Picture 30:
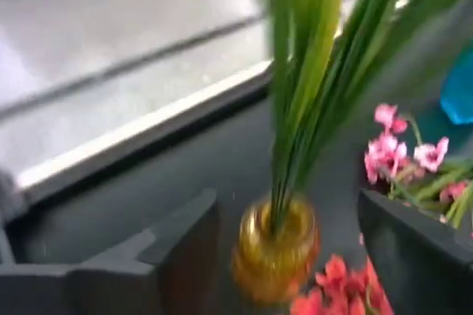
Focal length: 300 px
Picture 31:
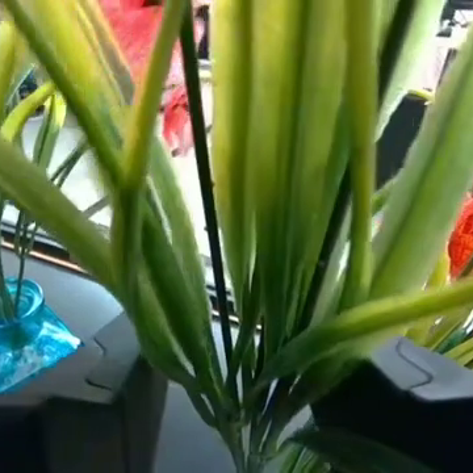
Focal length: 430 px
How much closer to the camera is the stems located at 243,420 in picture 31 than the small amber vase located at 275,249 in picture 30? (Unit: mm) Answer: 99 mm
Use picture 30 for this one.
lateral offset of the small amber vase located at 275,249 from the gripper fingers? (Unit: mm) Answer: 3 mm left
